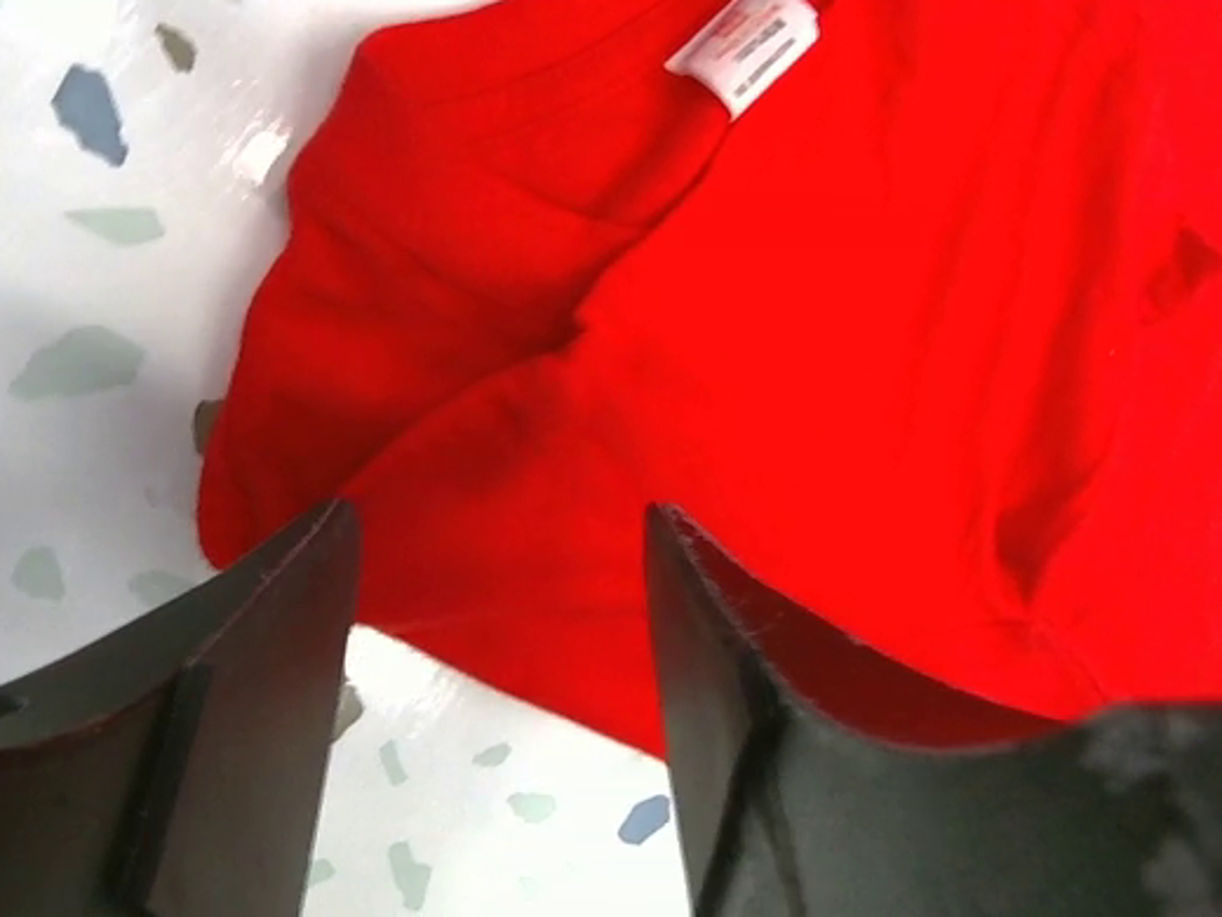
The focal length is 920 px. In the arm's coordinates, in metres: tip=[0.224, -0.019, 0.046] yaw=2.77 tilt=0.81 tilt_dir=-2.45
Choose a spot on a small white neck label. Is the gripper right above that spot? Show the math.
Small white neck label: at (764, 27)
Where the gripper would land: (431, 475)
Offset right in the image ~ 0.069 m
Offset up in the image ~ 0.087 m
Image right, in the arm's axes = (cos(yaw), sin(yaw)) = (cos(2.77), sin(2.77)) = (-0.932, 0.363)
Image up, in the arm's axes = (-sin(yaw), cos(yaw)) = (-0.363, -0.932)
Move = offset right * image right + offset up * image up = 0.069 * (-0.932, 0.363) + 0.087 * (-0.363, -0.932) = (-0.096, -0.056) m
Target = tip + move = (0.224, -0.019) + (-0.096, -0.056) = (0.128, -0.075) m
Distance to move = sqrt((-0.096)**2 + (-0.056)**2) = 0.111 m
Lined up (within 0.02 m)? 0.111 >= 0.02, so no
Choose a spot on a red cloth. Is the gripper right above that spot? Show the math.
Red cloth: at (934, 325)
Where the gripper would land: (431, 475)
Offset right in the image ~ 0.143 m
Offset up in the image ~ 0.021 m
Image right, in the arm's axes = (cos(yaw), sin(yaw)) = (cos(2.77), sin(2.77)) = (-0.932, 0.363)
Image up, in the arm's axes = (-sin(yaw), cos(yaw)) = (-0.363, -0.932)
Move = offset right * image right + offset up * image up = 0.143 * (-0.932, 0.363) + 0.021 * (-0.363, -0.932) = (-0.141, 0.032) m
Target = tip + move = (0.224, -0.019) + (-0.141, 0.032) = (0.083, 0.013) m
Distance to move = sqrt((-0.141)**2 + 0.032**2) = 0.145 m
Lined up (within 0.02 m)? 0.145 >= 0.02, so no
